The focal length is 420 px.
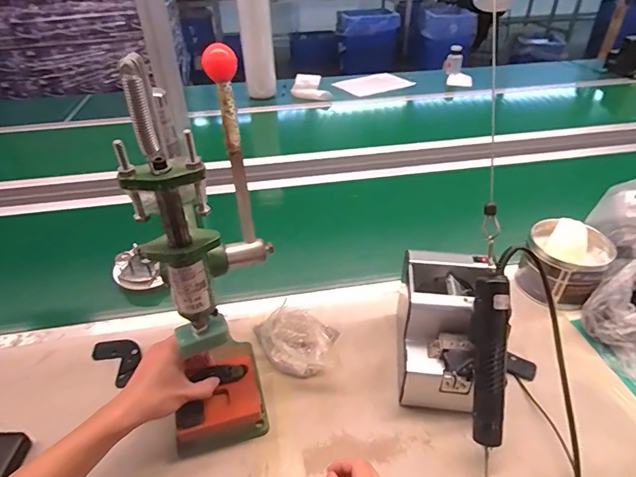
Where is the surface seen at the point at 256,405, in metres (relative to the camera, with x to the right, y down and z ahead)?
(-0.078, 0.212, 0.532)

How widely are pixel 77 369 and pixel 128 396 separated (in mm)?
209

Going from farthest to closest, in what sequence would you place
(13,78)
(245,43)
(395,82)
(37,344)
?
(13,78)
(395,82)
(245,43)
(37,344)

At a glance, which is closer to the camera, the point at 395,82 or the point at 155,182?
the point at 155,182

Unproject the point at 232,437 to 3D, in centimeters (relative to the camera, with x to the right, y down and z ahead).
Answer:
(-11.1, 25.7, 54.2)

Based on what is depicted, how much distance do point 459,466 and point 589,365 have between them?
0.907ft

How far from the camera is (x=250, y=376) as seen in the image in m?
0.57

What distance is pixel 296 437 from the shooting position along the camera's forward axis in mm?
546

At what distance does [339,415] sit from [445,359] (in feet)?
0.53

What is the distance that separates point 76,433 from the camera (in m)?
0.45

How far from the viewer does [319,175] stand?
1145 mm

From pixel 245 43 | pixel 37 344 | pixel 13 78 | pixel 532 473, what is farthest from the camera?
pixel 13 78

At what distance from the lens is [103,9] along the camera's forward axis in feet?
6.26

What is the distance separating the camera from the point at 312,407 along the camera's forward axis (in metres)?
0.58

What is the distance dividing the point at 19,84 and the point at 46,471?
2230 millimetres

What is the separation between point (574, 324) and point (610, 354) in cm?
7.0

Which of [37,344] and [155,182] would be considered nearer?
[155,182]

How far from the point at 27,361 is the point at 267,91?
1294mm

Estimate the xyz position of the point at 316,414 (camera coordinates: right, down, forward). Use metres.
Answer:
(-0.002, 0.239, 0.571)

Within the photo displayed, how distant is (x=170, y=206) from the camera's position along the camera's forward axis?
1.288 ft

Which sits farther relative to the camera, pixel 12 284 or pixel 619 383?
pixel 12 284

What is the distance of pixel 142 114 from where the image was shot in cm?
33.6

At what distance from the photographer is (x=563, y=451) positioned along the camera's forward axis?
53.0 centimetres
